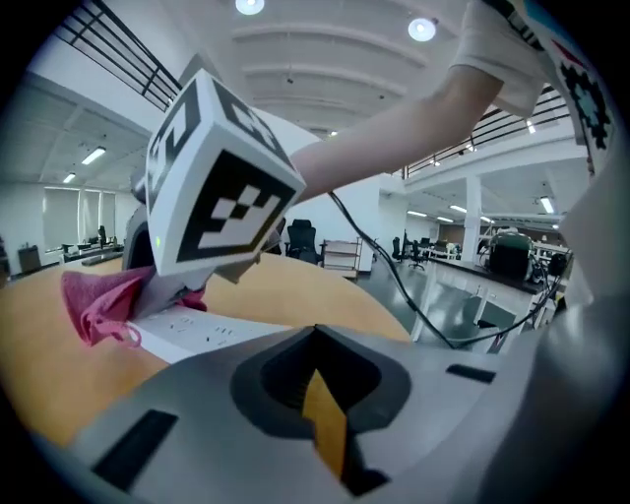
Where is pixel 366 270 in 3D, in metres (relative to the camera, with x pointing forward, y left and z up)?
(2.766, -0.992, -0.353)

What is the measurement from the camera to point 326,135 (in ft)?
16.357

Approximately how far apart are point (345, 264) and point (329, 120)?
561.2 cm

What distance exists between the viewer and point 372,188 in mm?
2756

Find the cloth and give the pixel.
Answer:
(96, 302)

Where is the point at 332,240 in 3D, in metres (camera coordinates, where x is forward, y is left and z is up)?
(2.763, -0.318, 0.213)

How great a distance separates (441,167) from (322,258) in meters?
3.587

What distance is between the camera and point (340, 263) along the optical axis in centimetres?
264.5

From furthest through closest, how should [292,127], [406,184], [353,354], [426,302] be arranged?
1. [406,184]
2. [292,127]
3. [426,302]
4. [353,354]

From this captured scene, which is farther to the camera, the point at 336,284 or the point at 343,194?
the point at 343,194

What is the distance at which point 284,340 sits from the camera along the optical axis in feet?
0.216

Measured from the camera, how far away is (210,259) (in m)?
0.082

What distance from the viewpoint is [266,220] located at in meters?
0.101

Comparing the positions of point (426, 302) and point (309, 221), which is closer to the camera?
point (426, 302)

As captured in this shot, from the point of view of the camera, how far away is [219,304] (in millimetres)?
231

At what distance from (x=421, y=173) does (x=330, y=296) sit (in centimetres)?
466.6

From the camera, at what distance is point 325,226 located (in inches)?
107.35

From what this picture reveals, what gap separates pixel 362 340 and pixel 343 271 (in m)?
2.517

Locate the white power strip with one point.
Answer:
(203, 333)
